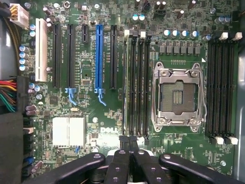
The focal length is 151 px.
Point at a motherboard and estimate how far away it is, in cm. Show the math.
Position in the image: (115, 58)
Endpoints: (29, 88), (235, 88)
Span in pixels = 235 − 29 = 206 px
True span ≈ 30.1 cm
Distance = focal length × true span ÷ span in pixels = 151 × 30.1 ÷ 206 = 22.1 cm
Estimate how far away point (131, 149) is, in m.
0.122
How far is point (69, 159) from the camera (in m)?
0.222
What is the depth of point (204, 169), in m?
0.087
